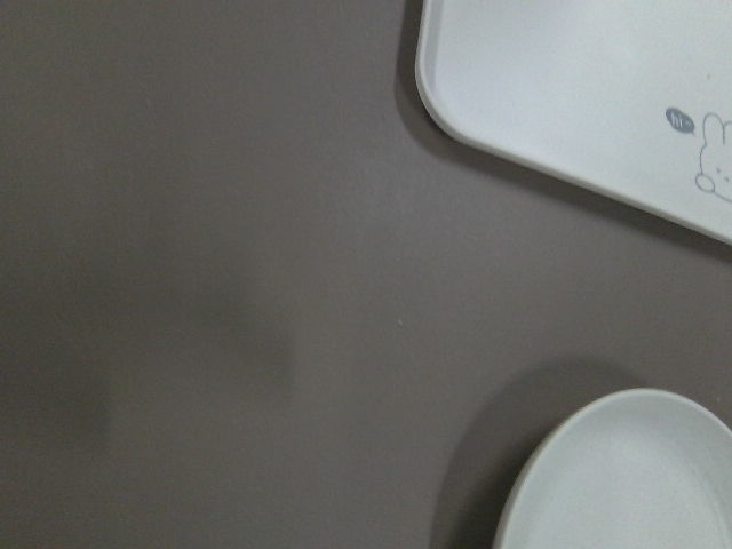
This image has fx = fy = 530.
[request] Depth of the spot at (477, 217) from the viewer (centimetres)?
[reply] 28.6 cm
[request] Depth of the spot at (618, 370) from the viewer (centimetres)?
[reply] 30.5 cm
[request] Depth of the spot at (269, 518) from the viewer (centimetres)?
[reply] 21.7 cm
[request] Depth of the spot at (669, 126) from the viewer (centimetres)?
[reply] 35.8 cm
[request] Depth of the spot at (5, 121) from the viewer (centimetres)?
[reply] 20.6 cm
